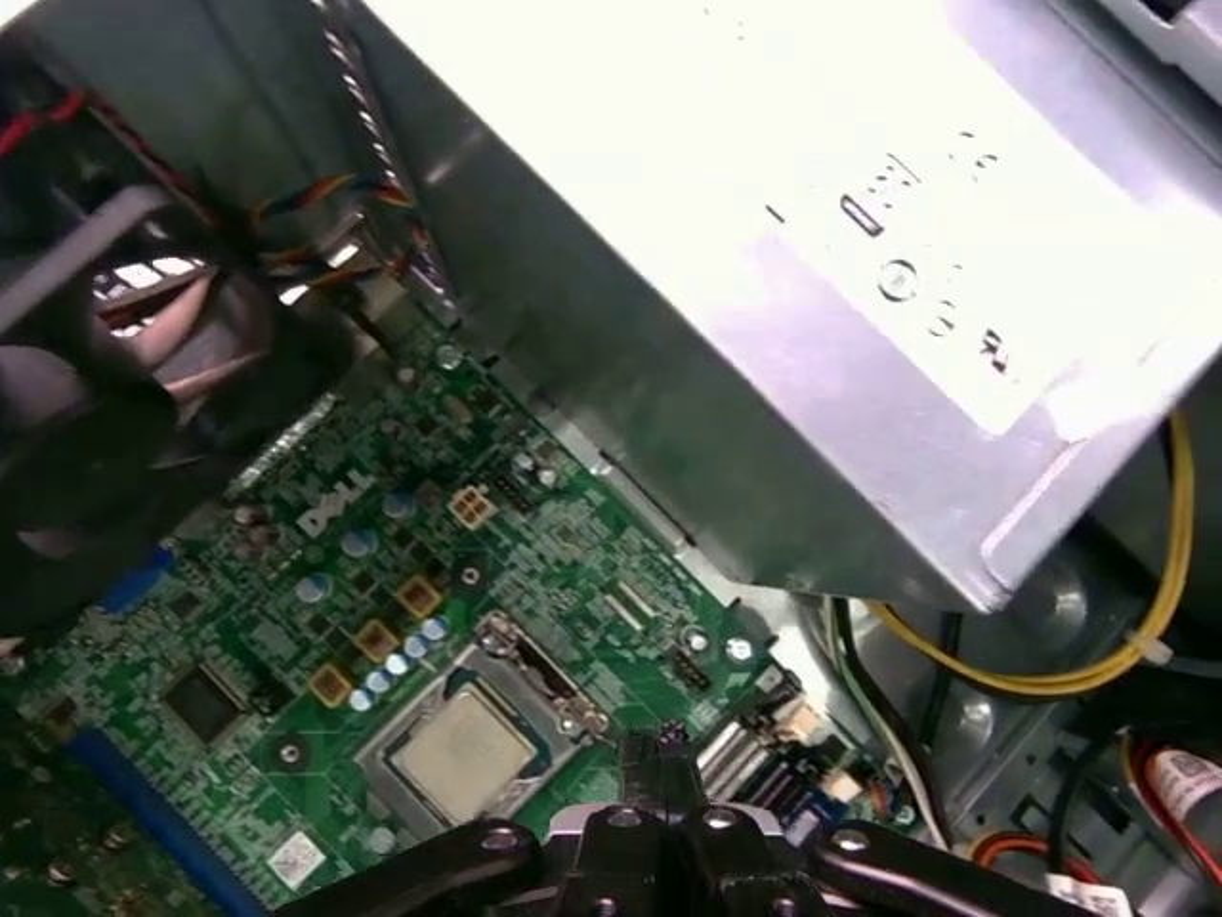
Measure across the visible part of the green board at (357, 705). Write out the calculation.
Real size ~ 16.0 cm
Edges: (210, 845), (597, 479)
Size in the image = sqrt((597 - 210)**2 + (845 - 479)**2) = 533 px
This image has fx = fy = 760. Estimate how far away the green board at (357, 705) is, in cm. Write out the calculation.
Depth = focal length * real size / size in the image = 760 * 16.0 / 533 = 22.8 cm
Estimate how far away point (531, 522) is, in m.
0.242
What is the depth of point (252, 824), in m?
0.224
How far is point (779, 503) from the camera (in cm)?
13.9
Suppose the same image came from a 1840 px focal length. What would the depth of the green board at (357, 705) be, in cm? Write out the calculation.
Depth = focal length * real size / size in the image = 1840 * 16.0 / 533 = 55.2 cm
